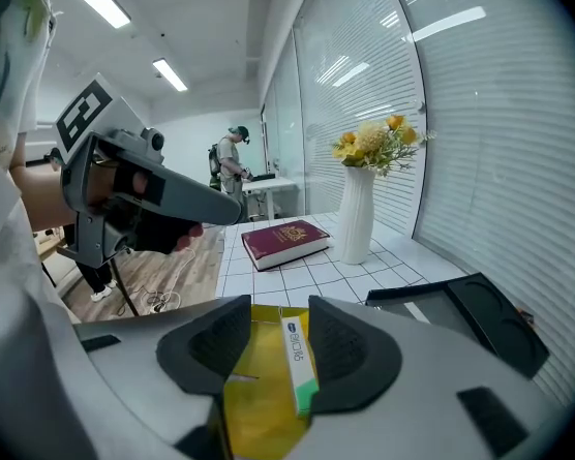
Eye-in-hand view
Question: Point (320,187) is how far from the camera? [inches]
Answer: 47.8in, roughly.

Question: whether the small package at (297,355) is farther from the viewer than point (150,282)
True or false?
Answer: false

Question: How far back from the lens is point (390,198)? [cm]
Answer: I'd say 56.1cm.

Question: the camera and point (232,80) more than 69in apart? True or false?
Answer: true

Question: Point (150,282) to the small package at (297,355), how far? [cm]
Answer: Straight line: 192.5cm.

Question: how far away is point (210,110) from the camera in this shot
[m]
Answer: Maybe 3.256m.

